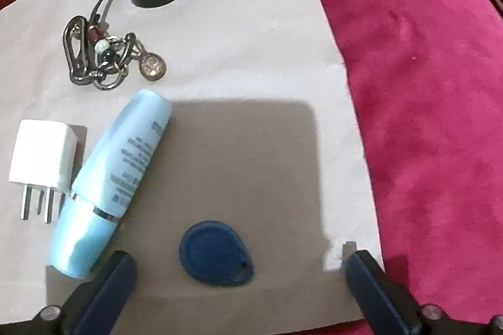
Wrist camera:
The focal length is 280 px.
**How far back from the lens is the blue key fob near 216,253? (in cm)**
11.4 centimeters

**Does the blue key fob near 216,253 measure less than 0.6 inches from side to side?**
no

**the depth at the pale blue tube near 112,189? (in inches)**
4.0 inches

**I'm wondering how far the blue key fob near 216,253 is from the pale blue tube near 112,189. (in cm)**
4.9 centimeters

